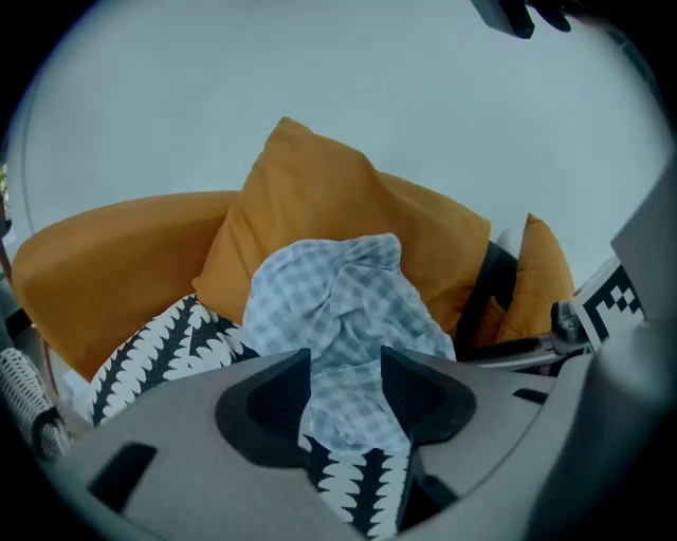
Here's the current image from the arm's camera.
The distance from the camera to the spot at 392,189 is 9.7 inches.
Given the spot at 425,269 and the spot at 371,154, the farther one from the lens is the spot at 371,154.
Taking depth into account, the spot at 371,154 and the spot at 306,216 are 17.1 inches apart.
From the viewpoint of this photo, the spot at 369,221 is 9.3 inches away.
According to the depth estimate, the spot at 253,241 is 8.7 inches from the camera.
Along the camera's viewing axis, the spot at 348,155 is 9.2 inches out.
